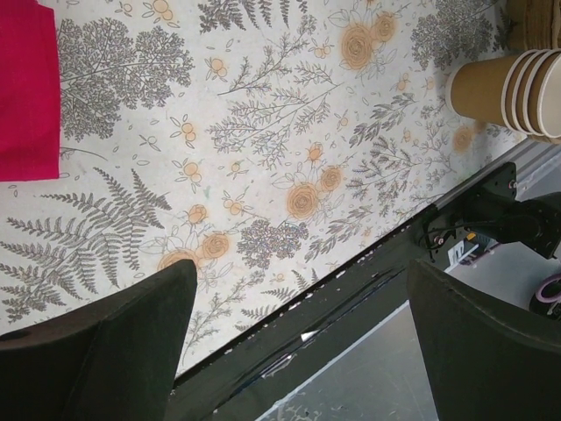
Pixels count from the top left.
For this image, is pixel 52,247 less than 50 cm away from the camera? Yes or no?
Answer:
yes
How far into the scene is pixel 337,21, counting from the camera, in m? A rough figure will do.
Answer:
0.37 m
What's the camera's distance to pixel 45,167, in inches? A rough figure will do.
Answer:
11 in
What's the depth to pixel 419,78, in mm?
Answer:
441 mm
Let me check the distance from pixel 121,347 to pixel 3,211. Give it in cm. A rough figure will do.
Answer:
27 cm
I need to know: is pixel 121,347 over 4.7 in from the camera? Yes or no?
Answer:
no
